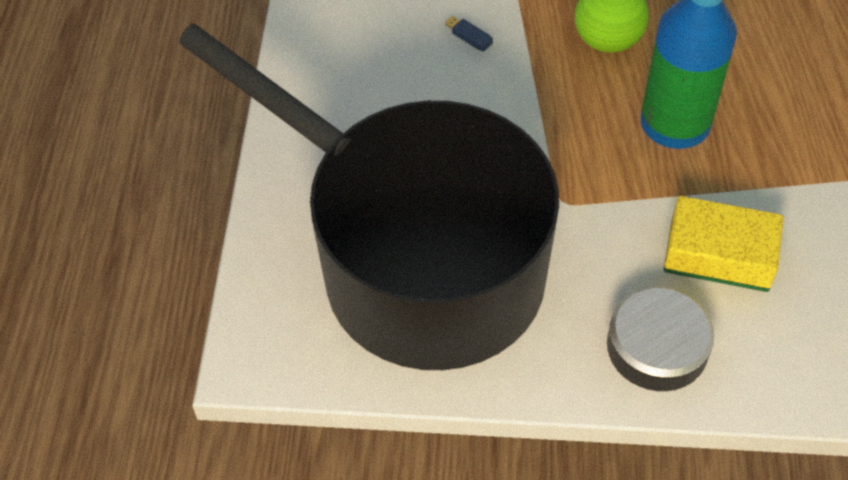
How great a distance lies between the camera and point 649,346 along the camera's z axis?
1.010 m

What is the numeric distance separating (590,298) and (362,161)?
23.0 cm

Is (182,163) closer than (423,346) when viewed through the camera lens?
No

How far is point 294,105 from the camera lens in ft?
3.420

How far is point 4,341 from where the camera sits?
1.797 metres

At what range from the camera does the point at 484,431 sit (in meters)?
1.030

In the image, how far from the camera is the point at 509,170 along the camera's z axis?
1.085 metres

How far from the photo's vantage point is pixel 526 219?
1109mm

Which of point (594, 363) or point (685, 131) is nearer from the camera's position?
point (594, 363)

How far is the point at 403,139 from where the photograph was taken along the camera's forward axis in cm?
108.5

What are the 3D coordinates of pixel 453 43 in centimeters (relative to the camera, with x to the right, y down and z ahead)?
(2.9, -19.6, 124.5)

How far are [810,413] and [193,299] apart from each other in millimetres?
1048

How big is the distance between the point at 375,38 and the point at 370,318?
368 millimetres

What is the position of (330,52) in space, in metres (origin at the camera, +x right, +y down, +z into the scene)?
(-0.093, -0.187, 1.241)

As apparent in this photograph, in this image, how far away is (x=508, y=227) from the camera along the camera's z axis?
3.658 feet

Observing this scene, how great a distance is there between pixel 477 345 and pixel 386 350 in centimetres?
7.6

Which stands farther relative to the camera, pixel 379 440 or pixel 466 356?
pixel 379 440

